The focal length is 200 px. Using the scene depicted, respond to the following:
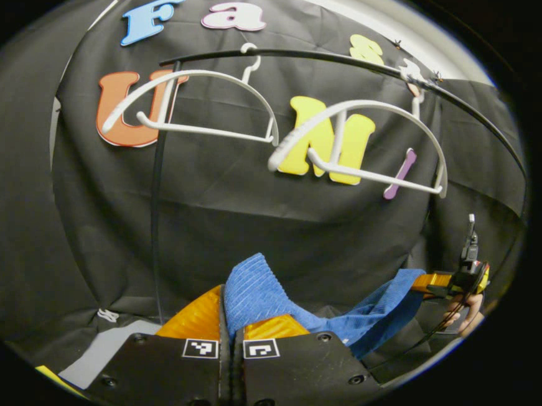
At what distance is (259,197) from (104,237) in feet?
2.140

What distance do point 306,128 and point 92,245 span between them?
91.9 centimetres

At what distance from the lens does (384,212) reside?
79.7 centimetres

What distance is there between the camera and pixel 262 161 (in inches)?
23.64

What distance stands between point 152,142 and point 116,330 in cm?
122.3

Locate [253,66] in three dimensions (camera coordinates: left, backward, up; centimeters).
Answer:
(1.5, -25.2, 25.2)

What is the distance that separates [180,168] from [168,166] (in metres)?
0.038

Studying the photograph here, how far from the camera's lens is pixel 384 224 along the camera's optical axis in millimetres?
825

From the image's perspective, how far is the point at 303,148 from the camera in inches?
23.98

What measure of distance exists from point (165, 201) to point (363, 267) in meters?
0.968

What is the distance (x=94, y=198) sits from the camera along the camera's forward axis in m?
0.498

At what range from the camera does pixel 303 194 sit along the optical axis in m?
0.676

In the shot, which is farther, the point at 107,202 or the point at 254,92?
the point at 107,202

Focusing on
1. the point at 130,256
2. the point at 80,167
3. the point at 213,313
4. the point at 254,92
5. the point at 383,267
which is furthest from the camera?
the point at 383,267

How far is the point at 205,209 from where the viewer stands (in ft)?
2.003

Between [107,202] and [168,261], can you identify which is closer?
[107,202]

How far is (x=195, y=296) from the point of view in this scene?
0.800m

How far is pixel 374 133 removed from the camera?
0.649m

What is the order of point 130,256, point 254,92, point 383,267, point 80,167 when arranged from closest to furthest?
point 254,92
point 80,167
point 130,256
point 383,267

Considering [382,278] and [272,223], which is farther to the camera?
[382,278]

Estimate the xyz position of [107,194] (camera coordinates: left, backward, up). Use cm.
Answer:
(55.0, -51.0, 3.2)

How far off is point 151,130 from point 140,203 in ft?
0.911

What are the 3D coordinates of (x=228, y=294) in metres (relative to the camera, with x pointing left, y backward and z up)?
(0.023, -0.106, -0.063)
